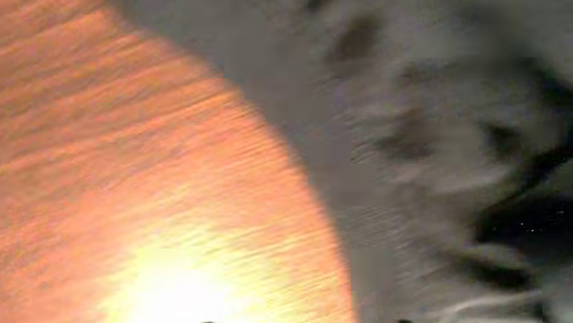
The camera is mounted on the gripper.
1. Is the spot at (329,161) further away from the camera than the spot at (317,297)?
No.
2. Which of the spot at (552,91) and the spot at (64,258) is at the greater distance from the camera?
The spot at (64,258).
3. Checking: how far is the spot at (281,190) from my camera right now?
About 143 millimetres.
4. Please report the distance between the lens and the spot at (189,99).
About 130 millimetres.
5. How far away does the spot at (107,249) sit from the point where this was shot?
About 153 millimetres.
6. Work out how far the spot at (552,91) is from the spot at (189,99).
About 110 millimetres.
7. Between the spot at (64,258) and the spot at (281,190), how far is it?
About 82 millimetres.
